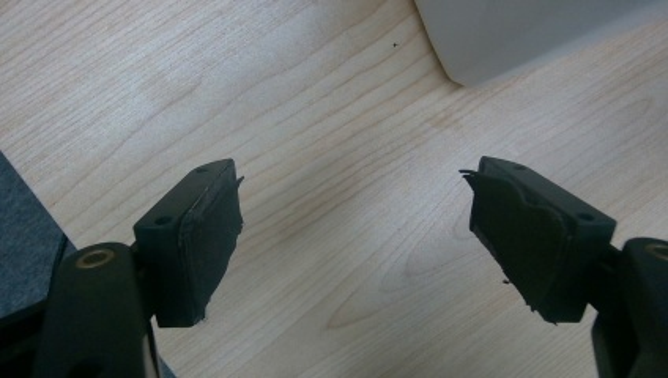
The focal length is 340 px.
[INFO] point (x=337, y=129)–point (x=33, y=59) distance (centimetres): 13.9
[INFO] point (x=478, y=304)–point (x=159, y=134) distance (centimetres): 17.9
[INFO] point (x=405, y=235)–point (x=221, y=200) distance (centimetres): 10.6
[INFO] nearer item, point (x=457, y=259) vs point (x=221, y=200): point (x=221, y=200)
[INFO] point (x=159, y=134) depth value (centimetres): 15.8
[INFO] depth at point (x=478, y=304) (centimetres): 17.8
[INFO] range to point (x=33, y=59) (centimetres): 15.1
